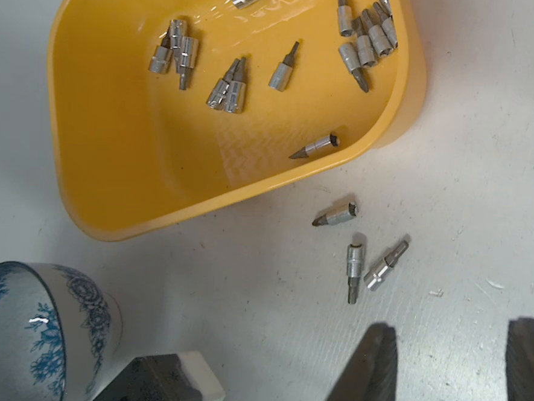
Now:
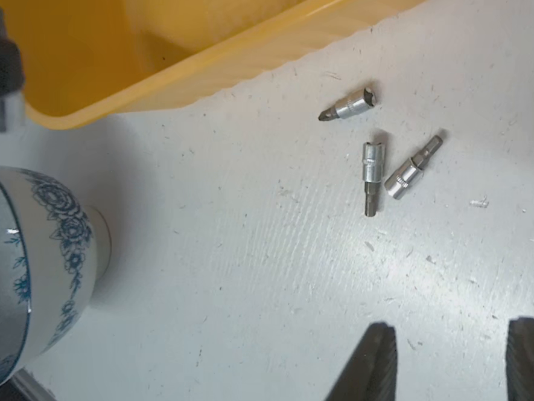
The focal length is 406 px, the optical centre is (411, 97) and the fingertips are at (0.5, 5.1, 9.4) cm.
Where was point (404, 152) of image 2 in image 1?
[379, 252]
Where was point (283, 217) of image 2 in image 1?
[279, 304]
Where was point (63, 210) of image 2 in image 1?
[91, 301]
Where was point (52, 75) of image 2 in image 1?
[93, 188]
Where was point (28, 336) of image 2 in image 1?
out of view
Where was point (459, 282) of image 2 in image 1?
[421, 356]
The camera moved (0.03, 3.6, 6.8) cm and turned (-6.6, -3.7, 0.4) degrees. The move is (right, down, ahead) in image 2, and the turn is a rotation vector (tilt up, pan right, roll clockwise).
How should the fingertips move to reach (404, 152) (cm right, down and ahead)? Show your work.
In image 1: (379, 252)
Lens distortion: small, but non-square pixels can throw off triangulation
Depth by eye ≈ 19.3 cm
Right of the camera ≈ -0.3 cm
Down from the camera ≈ 2.4 cm
Offset = (right, down, depth) - fingertips = (-0.3, 2.4, 19.3) - (0.5, 5.1, 9.4) = (-0.8, -2.7, 9.9) cm
Is that point where the fingertips would close? no
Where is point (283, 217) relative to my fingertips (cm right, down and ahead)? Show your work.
In image 1: (279, 304)
Lens distortion: small
Corrected for the turn = (279, 304) rotated by (6.6, 3.7, -0.4) degrees = (314, 246)
Parallax in x = 314 - 283 = 31 px
Pixels from centre = 314 - 411 = -97 px
Depth = (focal length · move right - pixels from centre · move ahead) / parallax = (406 · 0.03 - (-97) · 6.8) / 31 = (12.18 - (-659.6)) / 31 = 671.78 / 31 = 21.7 cm
Right of the camera ≈ -6.9 cm
Down from the camera ≈ 6.0 cm
Offset = (right, down, depth) - fingertips = (-6.9, 6.0, 21.7) - (0.5, 5.1, 9.4) = (-7.4, 0.9, 12.3) cm
Is that point where the fingertips would close? no
